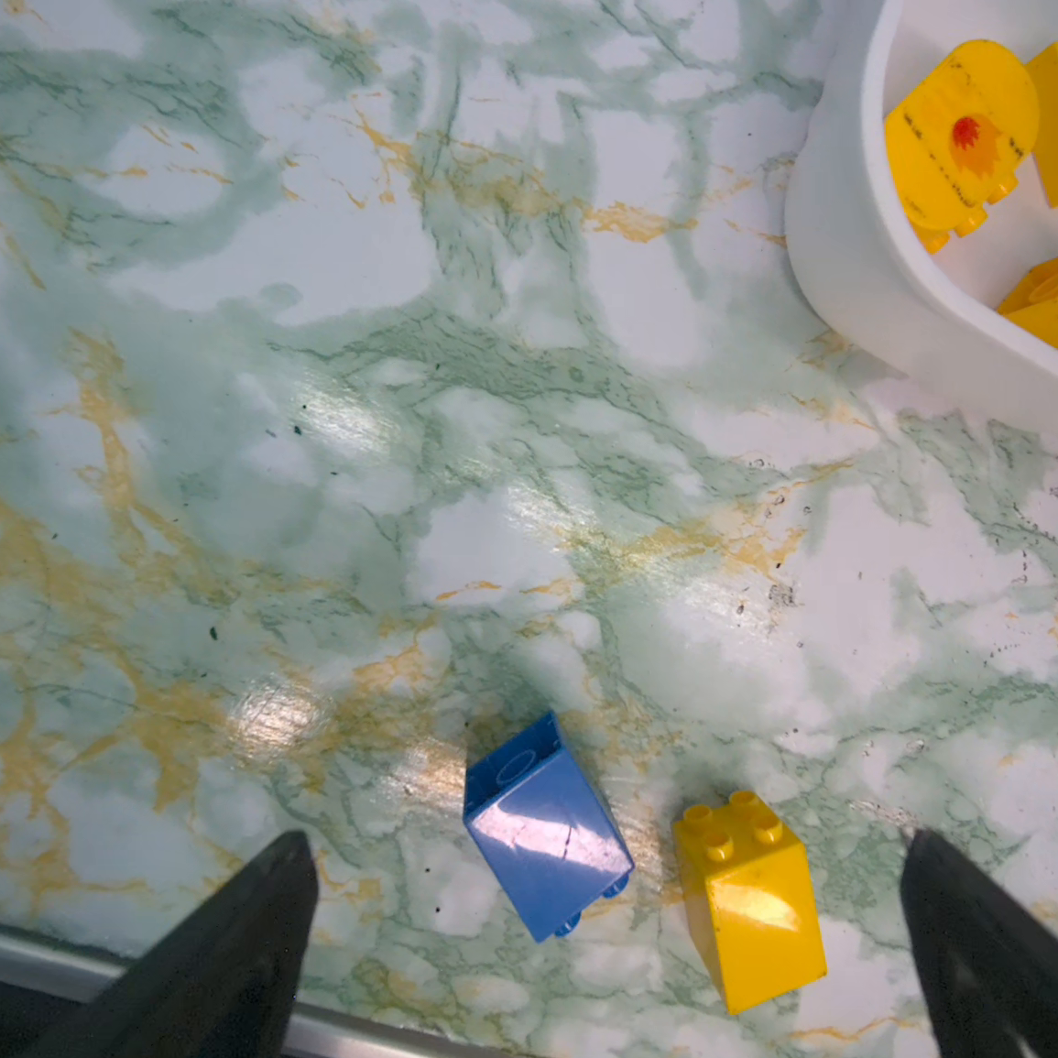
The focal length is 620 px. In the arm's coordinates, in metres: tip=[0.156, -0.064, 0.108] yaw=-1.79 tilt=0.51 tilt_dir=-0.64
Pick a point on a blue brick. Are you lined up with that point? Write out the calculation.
Blue brick: pixel (543, 827)
Spot straight below the gripper: (522, 684)
Gap right in the image ≈ 0.002 m
Gap up in the image ≈ -0.027 m
Image right, in the arm's axes = (cos(yaw), sin(yaw)) = (cos(-1.79), sin(-1.79)) = (-0.217, -0.976)
Image up, in the arm's axes = (-sin(yaw), cos(yaw)) = (0.976, -0.217)
Move = gap right × image right + gap up × image up = 0.002 × (-0.217, -0.976) + (-0.027) × (0.976, -0.217) = (-0.027, 0.004) m
Target = tip + move = (0.156, -0.064) + (-0.027, 0.004) = (0.129, -0.060) m
Distance to move = √((-0.027)² + 0.004²) = 0.027 m
Lined up (within 0.02 m)? 0.027 ≥ 0.02, so no
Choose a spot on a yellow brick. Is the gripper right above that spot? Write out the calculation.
Yellow brick: pixel (747, 906)
Spot straight below the gripper: (522, 684)
Gap right in the image ≈ 0.060 m
Gap up in the image ≈ -0.054 m
Image right, in the arm's axes = (cos(yaw), sin(yaw)) = (cos(-1.79), sin(-1.79)) = (-0.217, -0.976)
Image up, in the arm's axes = (-sin(yaw), cos(yaw)) = (0.976, -0.217)
Move = gap right × image right + gap up × image up = 0.060 × (-0.217, -0.976) + (-0.054) × (0.976, -0.217) = (-0.066, -0.047) m
Target = tip + move = (0.156, -0.064) + (-0.066, -0.047) = (0.090, -0.111) m
Distance to move = √((-0.066)² + (-0.047)²) = 0.081 m
Lined up (within 0.02 m)? 0.081 ≥ 0.02, so no
